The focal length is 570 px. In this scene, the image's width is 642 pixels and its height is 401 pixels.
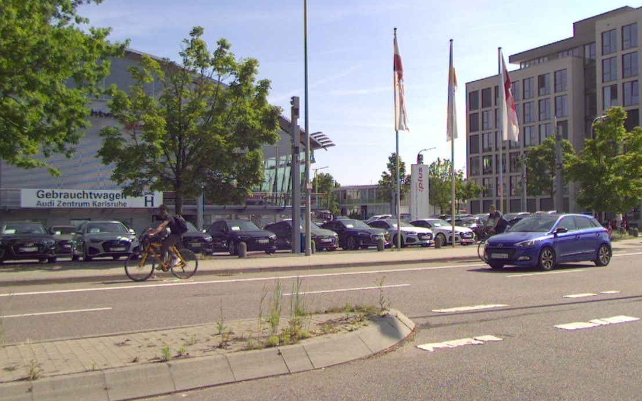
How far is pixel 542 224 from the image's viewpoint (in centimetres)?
1596

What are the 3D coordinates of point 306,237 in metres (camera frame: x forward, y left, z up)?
(19.47, 0.51, -1.22)

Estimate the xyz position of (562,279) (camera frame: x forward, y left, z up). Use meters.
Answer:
(11.55, -4.78, -1.51)

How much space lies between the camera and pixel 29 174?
107 feet

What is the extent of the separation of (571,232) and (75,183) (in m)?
28.2

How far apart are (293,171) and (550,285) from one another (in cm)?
1330

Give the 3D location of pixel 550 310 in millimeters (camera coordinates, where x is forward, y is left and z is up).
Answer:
(7887, -3105, -1424)

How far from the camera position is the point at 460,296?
9275 millimetres

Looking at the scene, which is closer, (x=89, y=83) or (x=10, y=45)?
(x=10, y=45)

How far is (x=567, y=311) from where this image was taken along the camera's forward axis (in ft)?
25.7

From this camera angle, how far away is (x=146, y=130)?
16.2 metres

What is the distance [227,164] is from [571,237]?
397 inches

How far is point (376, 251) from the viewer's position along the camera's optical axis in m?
19.7

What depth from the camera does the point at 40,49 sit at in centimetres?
1367

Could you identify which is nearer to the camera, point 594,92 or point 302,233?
point 302,233

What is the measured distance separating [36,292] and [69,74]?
25.3 feet

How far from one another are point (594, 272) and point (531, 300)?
511 centimetres

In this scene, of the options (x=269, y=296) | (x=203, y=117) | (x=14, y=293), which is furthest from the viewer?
(x=203, y=117)

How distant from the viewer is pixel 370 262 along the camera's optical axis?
55.0ft

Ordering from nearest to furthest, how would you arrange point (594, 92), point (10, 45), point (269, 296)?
point (269, 296)
point (10, 45)
point (594, 92)

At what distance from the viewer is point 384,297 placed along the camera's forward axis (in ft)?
29.3

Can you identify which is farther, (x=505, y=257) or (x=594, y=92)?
(x=594, y=92)

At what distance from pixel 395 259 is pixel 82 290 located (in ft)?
33.5
